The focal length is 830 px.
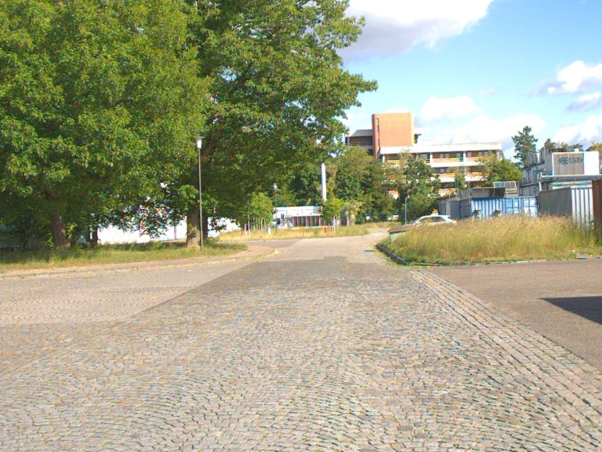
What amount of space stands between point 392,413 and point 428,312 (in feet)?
24.1

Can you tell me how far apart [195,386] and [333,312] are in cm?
646

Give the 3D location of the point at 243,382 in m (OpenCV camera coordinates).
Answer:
(-0.55, 1.44, 8.11)

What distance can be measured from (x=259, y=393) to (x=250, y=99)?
4075cm

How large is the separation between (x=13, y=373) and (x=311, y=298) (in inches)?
316

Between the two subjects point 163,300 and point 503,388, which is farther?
point 163,300

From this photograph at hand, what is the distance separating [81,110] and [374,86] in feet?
53.4

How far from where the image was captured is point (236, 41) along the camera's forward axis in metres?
40.5

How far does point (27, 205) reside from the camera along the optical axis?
104 ft

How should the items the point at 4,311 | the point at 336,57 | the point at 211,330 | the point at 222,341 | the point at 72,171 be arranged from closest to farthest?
the point at 222,341
the point at 211,330
the point at 4,311
the point at 72,171
the point at 336,57

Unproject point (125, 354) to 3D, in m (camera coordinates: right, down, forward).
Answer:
(-2.12, 1.48, 10.21)

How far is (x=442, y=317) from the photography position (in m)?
13.0

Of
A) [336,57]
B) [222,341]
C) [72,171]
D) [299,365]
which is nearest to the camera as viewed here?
[299,365]

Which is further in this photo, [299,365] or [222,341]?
[222,341]

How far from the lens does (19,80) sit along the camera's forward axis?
93.2ft

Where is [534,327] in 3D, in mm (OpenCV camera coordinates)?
(3245, 1346, 11486)

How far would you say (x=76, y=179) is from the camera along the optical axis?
3058cm

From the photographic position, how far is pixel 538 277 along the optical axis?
19.4 m

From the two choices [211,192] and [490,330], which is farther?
[211,192]

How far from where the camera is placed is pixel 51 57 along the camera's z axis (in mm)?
32049

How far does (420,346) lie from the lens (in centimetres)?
1016

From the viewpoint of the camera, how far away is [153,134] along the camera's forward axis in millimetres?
31377

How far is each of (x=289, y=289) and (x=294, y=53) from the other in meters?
25.7
